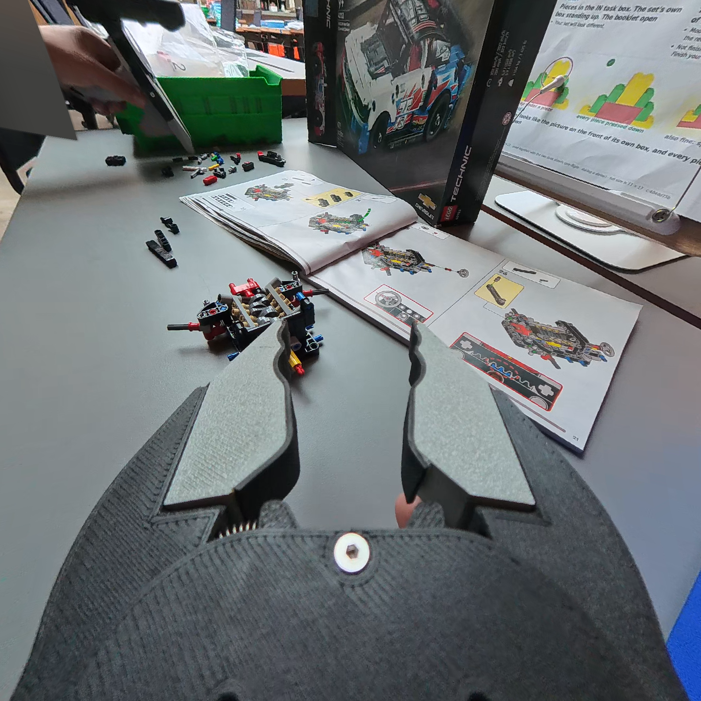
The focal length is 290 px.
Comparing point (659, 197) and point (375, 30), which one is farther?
point (375, 30)

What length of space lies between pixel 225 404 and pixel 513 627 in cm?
7.7

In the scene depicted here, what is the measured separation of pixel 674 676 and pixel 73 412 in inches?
10.65

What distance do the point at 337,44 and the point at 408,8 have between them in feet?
0.74

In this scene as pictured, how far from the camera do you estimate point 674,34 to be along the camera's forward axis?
27.0 cm

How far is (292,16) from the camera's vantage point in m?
4.57

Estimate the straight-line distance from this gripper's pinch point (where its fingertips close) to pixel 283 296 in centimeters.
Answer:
9.8

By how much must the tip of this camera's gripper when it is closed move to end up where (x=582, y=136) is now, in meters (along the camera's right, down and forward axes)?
(0.250, -0.216, 0.163)

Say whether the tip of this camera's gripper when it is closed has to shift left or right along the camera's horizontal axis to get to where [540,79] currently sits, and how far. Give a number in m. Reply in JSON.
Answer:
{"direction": "right", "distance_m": 0.224}

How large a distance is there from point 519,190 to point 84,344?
2.062ft

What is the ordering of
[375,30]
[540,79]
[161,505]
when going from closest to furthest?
[161,505] → [540,79] → [375,30]

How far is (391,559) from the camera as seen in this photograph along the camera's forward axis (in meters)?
0.05

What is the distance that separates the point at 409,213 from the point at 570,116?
193 millimetres

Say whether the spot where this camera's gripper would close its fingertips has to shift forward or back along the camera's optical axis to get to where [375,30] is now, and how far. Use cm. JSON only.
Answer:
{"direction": "forward", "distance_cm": 25.2}

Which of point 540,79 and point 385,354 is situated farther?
point 540,79

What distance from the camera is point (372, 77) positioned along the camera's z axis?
0.44m

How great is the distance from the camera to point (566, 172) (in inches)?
12.72

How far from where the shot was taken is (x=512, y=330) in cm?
25.7

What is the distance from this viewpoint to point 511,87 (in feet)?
0.97

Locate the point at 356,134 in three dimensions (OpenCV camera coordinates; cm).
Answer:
(1.0, -38.7, 52.8)

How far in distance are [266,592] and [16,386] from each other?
267 mm

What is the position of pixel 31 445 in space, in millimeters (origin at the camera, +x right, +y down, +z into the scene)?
(-190, 57, 176)

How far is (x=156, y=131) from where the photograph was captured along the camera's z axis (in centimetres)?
46.5

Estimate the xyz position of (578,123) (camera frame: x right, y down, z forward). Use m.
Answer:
(0.247, -0.247, 0.320)

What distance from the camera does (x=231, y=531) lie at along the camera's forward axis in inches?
2.50

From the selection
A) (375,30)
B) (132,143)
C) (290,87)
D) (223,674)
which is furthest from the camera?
(290,87)
